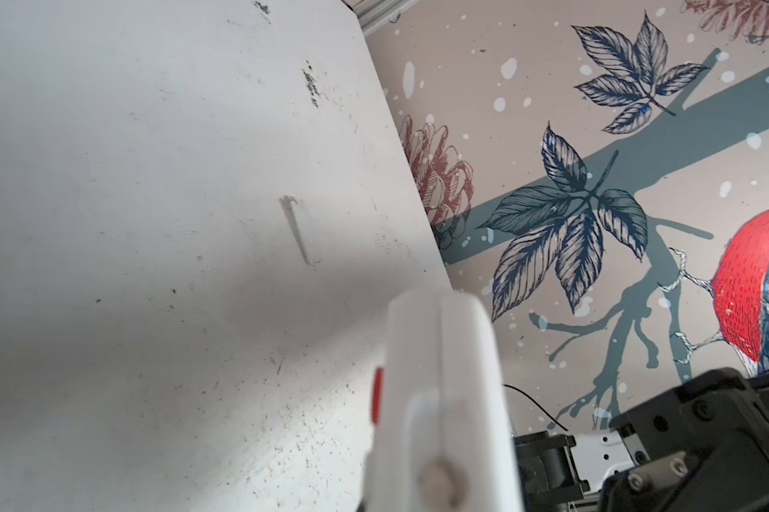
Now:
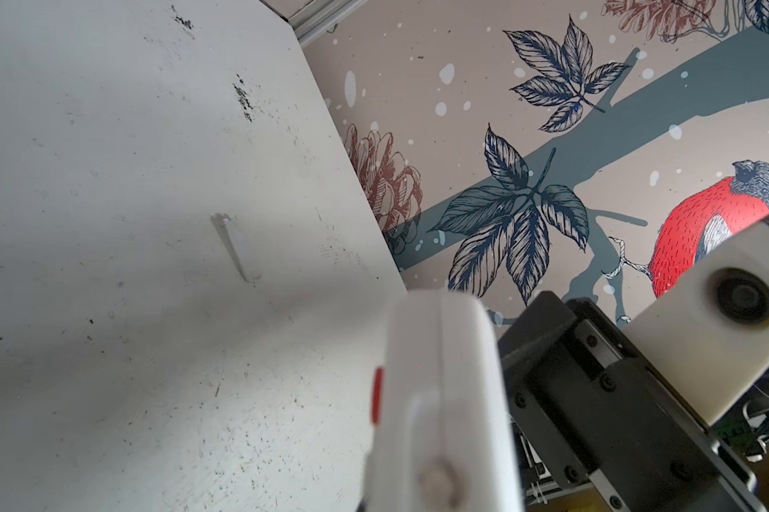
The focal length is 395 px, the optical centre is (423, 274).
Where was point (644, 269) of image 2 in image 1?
[705, 284]
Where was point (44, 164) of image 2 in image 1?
[139, 138]
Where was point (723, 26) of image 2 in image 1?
out of view
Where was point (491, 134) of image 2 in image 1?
[550, 132]
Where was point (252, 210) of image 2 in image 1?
[315, 194]
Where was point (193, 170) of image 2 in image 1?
[265, 152]
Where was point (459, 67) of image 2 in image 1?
[522, 62]
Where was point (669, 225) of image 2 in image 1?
[738, 240]
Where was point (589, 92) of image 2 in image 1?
[660, 93]
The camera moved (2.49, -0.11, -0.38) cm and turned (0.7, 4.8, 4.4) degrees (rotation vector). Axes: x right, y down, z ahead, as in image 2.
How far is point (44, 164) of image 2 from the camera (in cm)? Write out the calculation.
Match in image 1: (139, 138)
Lens distortion: small, but non-square pixels can throw off triangulation
Depth ≈ 24.8 cm
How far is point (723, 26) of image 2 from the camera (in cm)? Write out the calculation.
Match in image 1: out of view, so can't triangulate
Depth ≈ 63.6 cm
